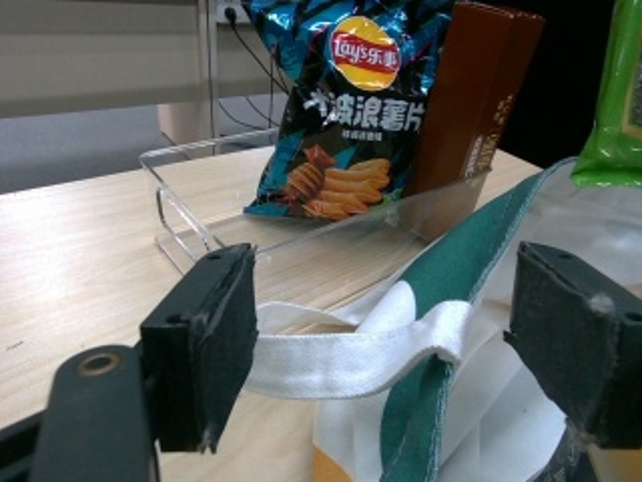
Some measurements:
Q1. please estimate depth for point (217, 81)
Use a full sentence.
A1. The z-distance from the camera to point (217, 81) is 163.4 cm.

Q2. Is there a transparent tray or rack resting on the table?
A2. Yes, there is.

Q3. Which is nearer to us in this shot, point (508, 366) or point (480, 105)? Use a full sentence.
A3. When point (508, 366) and point (480, 105) are compared by distance to the camera, the closer is point (508, 366).

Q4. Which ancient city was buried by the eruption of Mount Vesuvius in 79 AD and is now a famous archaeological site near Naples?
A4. The ancient city of Pompeii was buried by the eruption.

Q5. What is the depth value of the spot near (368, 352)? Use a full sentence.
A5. Looking through the camera, the spot near (368, 352) is about 15.5 cm away.

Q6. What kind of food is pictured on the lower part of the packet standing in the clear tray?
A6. Ridged potato chips

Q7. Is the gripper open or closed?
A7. Open

